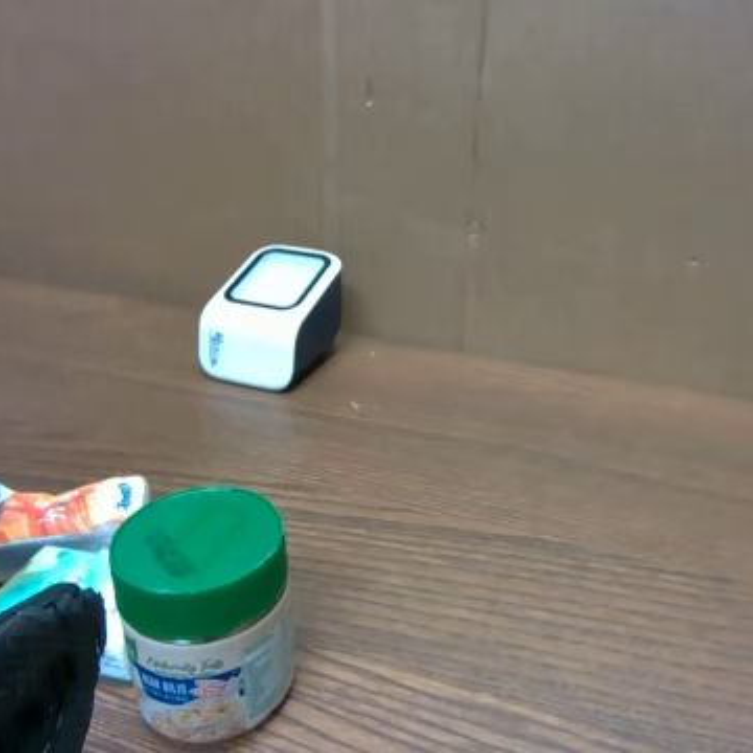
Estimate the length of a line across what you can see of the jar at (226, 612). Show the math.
True size ≈ 5.8 cm
Edges: (123, 623), (288, 606)
Apparent size = sqrt((288 - 123)^2 + (623 - 606)^2) = 166 px
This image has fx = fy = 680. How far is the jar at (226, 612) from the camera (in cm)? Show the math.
Distance from the camera = focal length * true size / apparent size = 680 * 5.8 / 166 = 23.8 cm
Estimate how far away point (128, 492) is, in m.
0.373
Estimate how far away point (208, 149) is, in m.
0.656
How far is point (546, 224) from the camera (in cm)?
58.5
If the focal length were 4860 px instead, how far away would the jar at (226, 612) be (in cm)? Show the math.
Distance from the camera = focal length * true size / apparent size = 4860 * 5.8 / 166 = 169.8 cm
